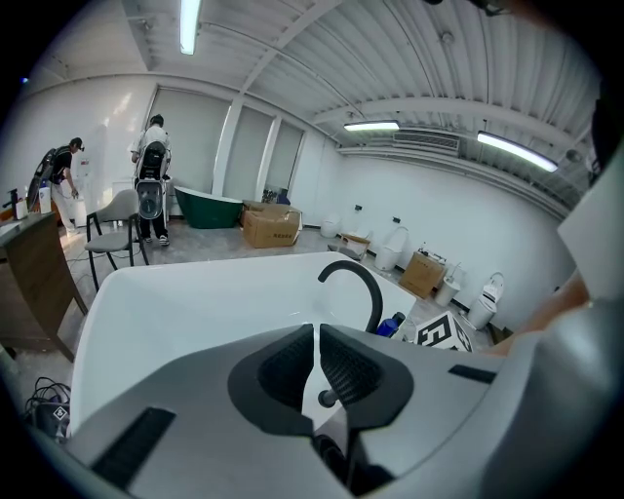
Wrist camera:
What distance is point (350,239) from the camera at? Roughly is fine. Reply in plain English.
The z-distance from the camera to point (350,239) is 164 cm.
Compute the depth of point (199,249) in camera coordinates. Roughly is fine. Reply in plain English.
Point (199,249) lies at roughly 173 cm from the camera.
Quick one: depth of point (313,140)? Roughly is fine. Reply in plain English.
Looking through the camera, point (313,140) is about 349 cm away.
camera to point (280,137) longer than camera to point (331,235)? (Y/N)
N
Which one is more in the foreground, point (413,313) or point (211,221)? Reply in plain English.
Of point (413,313) and point (211,221), nearest the camera position is point (413,313).
